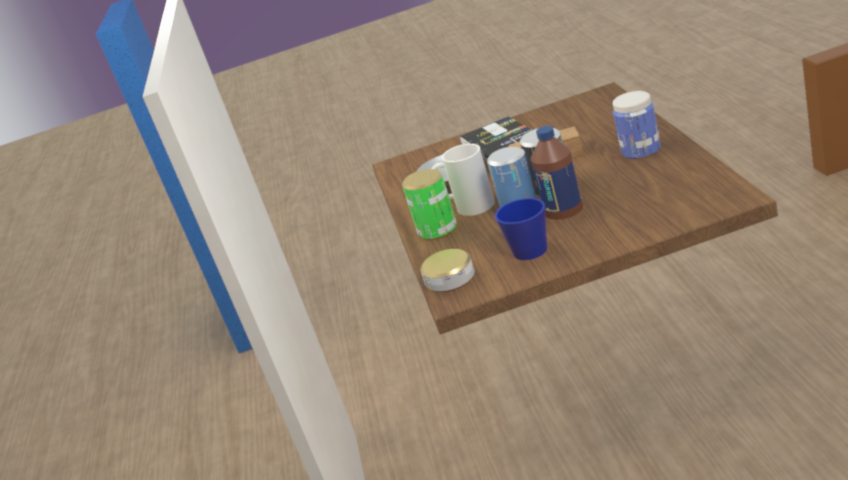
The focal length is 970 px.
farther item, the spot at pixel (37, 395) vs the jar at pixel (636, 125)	the spot at pixel (37, 395)
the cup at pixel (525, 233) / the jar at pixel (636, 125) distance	0.36 m
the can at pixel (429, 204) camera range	1.72 m
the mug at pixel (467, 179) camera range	1.76 m
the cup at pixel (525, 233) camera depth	1.57 m
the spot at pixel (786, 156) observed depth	3.09 m
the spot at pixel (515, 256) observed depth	1.61 m
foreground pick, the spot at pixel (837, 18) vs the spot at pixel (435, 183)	the spot at pixel (435, 183)
